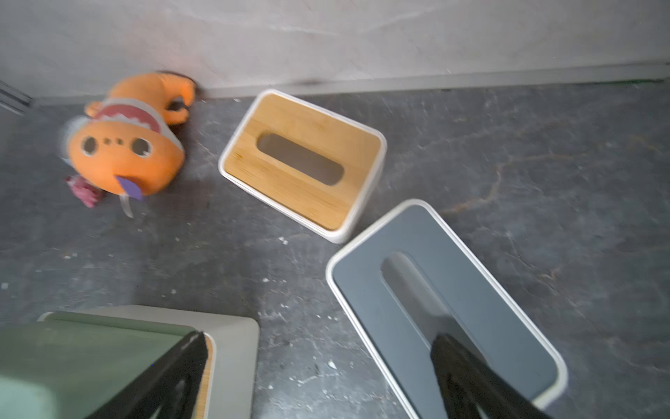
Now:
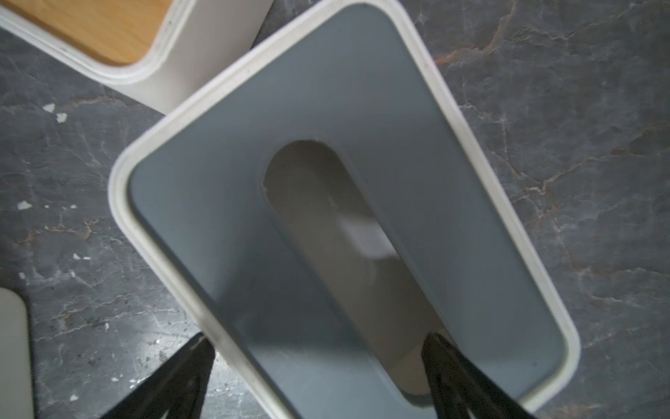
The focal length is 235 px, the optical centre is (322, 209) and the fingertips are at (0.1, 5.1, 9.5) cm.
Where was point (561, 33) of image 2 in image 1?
[535, 187]
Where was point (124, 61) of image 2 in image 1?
[333, 229]
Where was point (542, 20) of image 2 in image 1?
[520, 181]
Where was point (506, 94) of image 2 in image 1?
[507, 220]
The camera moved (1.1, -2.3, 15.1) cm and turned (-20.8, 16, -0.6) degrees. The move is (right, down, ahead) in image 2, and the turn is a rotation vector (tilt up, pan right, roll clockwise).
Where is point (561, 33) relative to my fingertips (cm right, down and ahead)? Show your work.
Same point in image 1: (535, 187)
Lens distortion: small
With the camera's turn undone = (535, 187) rotated by (20.8, -16, 0.6) degrees = (451, 108)
Shift in x = 451 - 561 = -110 px
Pixels from centre = 451 - 322 = 129 px
Depth = (focal length × move right - pixels from centre × move ahead) / shift = (235 × 1.1 - 129 × 15.1) / (-110) = (258.5 - 1947.9) / (-110) = -1689.4 / (-110) = 15.4 cm
Right of the camera ≈ 15.7 cm
Down from the camera ≈ -10.8 cm
From the fingertips = (right, down, depth) - fingertips = (15.7, -10.8, 15.4) - (0.1, 5.1, 9.5) = (15.6, -15.9, 5.9) cm
Between the fingers? no
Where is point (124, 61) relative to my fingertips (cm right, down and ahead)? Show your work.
Same point in image 1: (333, 229)
Lens distortion: small
With the camera's turn undone = (333, 229) rotated by (20.8, -16, 0.6) degrees = (265, 140)
Shift in x = 265 - 124 = 141 px
Pixels from centre = 265 - 322 = -57 px
Depth = (focal length × move right - pixels from centre × move ahead) / shift = (235 × 1.1 - (-57) × 15.1) / 141 = (258.5 - (-860.7)) / 141 = 1119.2 / 141 = 7.9 cm
Right of the camera ≈ -6.7 cm
Down from the camera ≈ -4.7 cm
From the fingertips = (right, down, depth) - fingertips = (-6.7, -4.7, 7.9) - (0.1, 5.1, 9.5) = (-6.8, -9.8, -1.6) cm
Between the fingers? no
